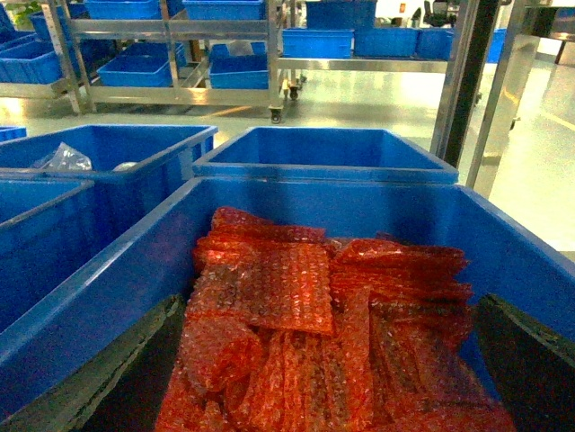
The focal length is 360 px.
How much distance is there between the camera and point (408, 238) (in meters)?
0.48

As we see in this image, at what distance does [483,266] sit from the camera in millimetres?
362

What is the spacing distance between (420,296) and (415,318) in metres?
0.02

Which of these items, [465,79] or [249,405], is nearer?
[249,405]

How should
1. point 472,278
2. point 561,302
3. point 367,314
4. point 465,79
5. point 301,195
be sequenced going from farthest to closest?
point 465,79 → point 301,195 → point 472,278 → point 367,314 → point 561,302

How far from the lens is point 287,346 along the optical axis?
28.9cm

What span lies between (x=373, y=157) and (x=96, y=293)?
777 millimetres

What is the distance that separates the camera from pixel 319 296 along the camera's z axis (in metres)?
0.34

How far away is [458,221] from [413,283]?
0.376ft

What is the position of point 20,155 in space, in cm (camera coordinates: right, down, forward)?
(-54.2, -13.7, 71.6)

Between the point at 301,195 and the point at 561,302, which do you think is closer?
the point at 561,302

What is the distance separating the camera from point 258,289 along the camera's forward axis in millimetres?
354

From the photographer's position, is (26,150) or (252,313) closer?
(252,313)

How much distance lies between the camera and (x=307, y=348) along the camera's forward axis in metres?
0.29

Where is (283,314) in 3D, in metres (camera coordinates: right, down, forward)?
(-0.008, 0.080, 0.317)

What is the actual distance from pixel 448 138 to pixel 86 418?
2.500 feet

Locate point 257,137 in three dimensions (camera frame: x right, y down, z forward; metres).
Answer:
(-0.086, -0.212, 0.883)

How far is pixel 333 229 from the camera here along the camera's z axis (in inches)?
19.05

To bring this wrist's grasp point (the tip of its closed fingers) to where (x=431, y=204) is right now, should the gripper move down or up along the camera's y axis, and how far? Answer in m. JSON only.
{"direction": "up", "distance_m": 0.048}

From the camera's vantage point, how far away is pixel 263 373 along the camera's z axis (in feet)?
0.85

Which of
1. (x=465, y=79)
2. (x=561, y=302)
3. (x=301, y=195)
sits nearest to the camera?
(x=561, y=302)

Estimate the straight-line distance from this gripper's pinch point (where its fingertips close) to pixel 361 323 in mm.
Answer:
219

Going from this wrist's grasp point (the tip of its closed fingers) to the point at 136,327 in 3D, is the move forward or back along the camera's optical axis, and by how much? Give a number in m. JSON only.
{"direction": "back", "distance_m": 0.018}

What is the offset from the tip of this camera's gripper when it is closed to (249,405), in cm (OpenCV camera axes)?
(-3.7, 9.6, 13.5)

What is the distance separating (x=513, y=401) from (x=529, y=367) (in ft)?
0.04

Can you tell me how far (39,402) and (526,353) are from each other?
98 mm

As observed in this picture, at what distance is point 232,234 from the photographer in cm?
43.2
